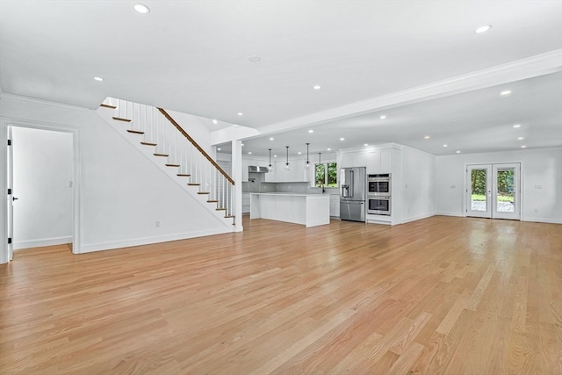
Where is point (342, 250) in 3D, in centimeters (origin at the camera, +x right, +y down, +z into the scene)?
(116, 119, 482)

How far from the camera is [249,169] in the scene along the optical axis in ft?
36.0

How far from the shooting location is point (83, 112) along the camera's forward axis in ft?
15.4

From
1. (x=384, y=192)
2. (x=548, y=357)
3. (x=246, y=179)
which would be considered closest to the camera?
(x=548, y=357)

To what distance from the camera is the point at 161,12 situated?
6.74 ft

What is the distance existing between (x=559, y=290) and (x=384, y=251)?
7.30 feet

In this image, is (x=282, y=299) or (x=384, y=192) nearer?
(x=282, y=299)

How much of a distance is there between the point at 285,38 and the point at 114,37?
5.26 feet

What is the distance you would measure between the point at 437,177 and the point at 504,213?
2602 millimetres

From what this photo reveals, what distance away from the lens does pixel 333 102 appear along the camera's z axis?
4254 mm

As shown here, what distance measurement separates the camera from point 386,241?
5.62m

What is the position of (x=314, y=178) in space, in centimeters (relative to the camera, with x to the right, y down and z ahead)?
(147, -38, 1115)

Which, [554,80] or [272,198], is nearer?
[554,80]

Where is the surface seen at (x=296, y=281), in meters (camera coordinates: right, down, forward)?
(0.20, 1.19, 3.26)

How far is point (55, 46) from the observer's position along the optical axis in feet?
8.48

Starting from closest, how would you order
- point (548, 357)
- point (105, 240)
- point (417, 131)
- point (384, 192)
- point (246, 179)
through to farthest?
point (548, 357) → point (105, 240) → point (417, 131) → point (384, 192) → point (246, 179)

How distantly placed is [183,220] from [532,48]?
6213mm

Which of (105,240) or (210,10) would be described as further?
(105,240)

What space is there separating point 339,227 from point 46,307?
658 cm

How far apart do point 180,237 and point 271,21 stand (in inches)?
194

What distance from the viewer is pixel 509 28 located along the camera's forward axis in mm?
2275

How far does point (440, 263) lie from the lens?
4.04 m

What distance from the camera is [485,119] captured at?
527cm
